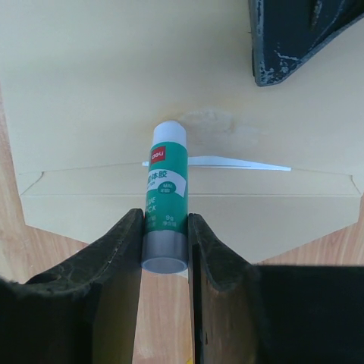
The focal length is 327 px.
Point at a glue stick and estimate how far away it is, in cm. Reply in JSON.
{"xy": [167, 199], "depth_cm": 13.8}
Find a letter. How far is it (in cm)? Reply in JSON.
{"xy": [231, 161], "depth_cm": 19.4}
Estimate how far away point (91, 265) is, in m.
0.08
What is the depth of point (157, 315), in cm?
25.8
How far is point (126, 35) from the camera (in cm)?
15.3
